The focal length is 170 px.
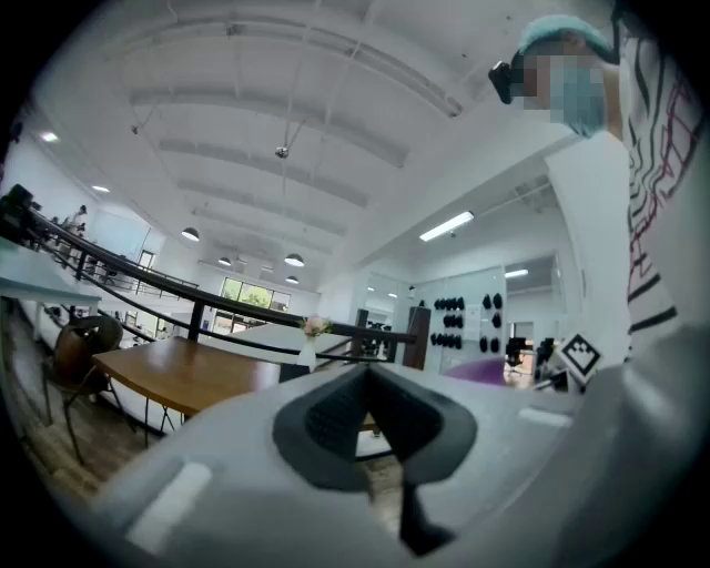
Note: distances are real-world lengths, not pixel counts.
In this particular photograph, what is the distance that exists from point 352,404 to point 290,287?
6894 mm

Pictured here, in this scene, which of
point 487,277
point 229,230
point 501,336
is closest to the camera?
point 501,336

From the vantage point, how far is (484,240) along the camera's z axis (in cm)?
330.9

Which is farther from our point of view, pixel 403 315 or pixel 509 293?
pixel 403 315

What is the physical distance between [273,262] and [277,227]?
4.953ft

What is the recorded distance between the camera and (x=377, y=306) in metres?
5.363

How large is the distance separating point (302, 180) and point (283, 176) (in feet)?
1.530

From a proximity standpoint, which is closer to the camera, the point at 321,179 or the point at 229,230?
the point at 321,179

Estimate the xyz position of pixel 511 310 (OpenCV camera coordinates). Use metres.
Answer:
(3.710, 0.655, 3.229)

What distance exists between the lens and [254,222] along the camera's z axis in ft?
16.129

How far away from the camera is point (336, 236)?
534.7 cm

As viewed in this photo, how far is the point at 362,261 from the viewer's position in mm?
3371

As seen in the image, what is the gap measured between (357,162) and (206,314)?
257.72 inches

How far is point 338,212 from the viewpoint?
451.1cm

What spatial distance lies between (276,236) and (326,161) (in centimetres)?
320.2

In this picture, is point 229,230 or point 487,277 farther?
point 229,230

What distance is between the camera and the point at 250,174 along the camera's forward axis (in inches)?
131.63

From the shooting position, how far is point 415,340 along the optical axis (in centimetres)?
176.3

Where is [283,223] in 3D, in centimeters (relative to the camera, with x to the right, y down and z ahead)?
(-246.5, -193.8, 497.9)

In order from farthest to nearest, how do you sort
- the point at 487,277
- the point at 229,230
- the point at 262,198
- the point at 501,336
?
1. the point at 229,230
2. the point at 262,198
3. the point at 487,277
4. the point at 501,336

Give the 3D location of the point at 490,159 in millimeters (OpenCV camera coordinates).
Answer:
(1256, -1191, 1134)

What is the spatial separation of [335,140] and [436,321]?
490.6cm

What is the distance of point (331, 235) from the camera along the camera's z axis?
17.713ft
